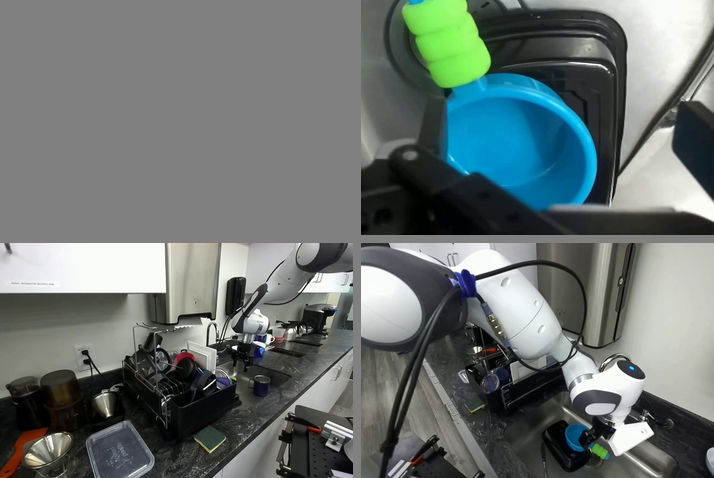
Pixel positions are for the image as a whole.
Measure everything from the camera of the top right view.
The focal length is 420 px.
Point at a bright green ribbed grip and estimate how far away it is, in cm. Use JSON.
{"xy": [449, 42], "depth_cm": 22.6}
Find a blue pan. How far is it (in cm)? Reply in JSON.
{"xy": [515, 141], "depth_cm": 29.8}
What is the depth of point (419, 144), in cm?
12.1
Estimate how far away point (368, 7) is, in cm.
31.9
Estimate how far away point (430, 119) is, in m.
0.138
